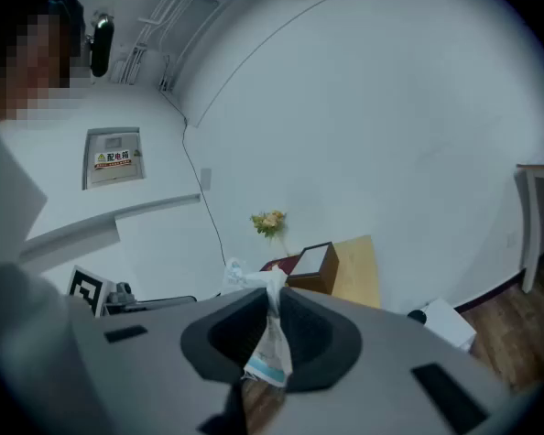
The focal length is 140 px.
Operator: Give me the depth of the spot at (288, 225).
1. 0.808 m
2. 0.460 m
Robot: 1
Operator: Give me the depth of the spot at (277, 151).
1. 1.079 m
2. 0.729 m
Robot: 2
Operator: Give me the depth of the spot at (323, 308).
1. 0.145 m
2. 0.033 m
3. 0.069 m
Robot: 3
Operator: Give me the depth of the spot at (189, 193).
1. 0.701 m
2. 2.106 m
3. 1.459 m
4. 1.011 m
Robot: 4
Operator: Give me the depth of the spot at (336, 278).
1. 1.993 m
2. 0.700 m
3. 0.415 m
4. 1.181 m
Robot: 3
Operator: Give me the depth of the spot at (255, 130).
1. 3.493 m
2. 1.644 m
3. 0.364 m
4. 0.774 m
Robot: 4
